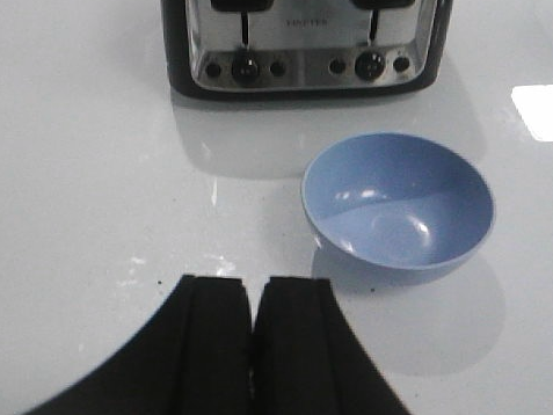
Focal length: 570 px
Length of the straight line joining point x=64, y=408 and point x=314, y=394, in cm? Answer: 3.3 cm
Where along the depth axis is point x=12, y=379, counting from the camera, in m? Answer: 0.371 m
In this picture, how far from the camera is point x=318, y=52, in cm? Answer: 52.3 cm
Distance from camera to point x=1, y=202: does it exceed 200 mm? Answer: yes
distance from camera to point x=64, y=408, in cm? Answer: 7.2 cm
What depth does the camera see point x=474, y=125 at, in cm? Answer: 54.3 cm
